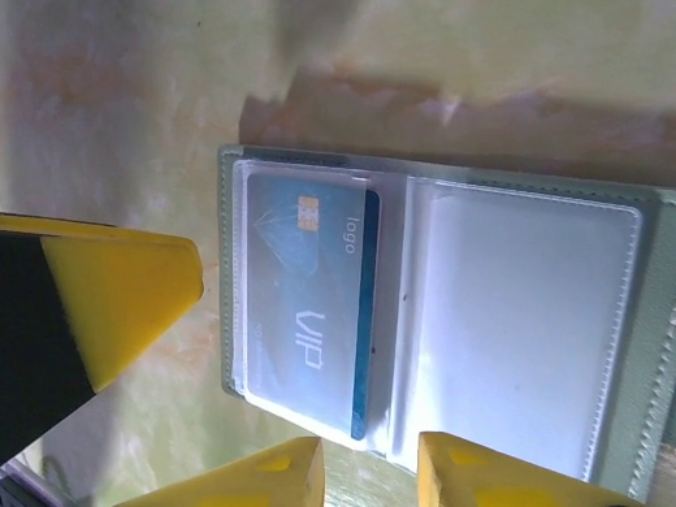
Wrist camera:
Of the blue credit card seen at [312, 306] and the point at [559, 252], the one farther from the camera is the blue credit card seen at [312, 306].
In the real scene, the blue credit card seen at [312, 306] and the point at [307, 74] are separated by 7.8cm, point to point.
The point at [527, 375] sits 13.4cm from the camera.
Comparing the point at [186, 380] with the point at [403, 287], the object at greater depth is the point at [186, 380].
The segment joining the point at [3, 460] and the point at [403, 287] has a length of 10.6cm.
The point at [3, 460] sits 10.6cm from the camera.
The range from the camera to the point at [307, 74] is 17.2cm.
